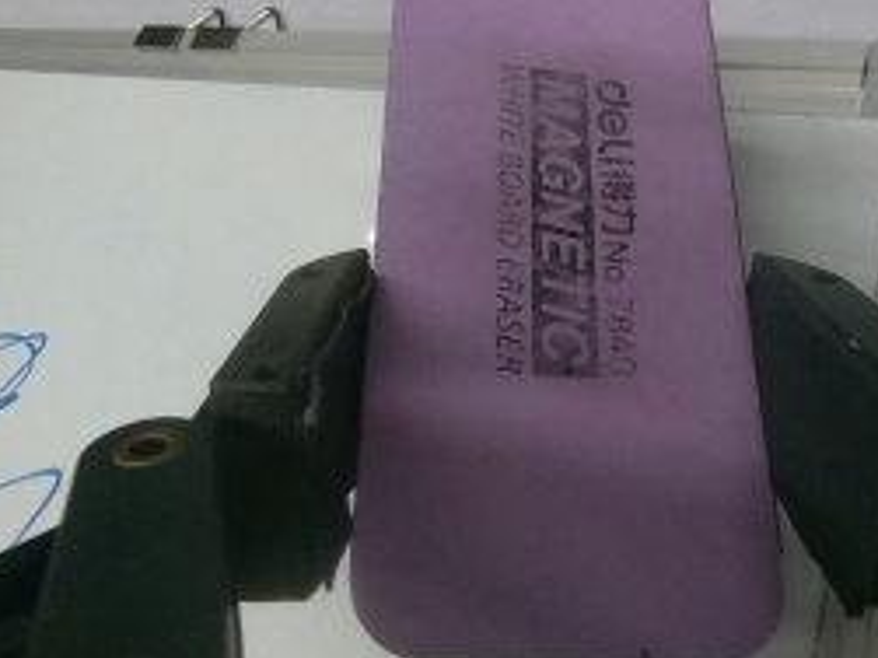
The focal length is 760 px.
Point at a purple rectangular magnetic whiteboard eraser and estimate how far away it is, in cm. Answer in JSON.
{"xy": [568, 512], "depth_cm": 8.4}
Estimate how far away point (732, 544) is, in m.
0.084
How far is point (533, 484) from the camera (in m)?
0.085
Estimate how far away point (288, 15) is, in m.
0.240
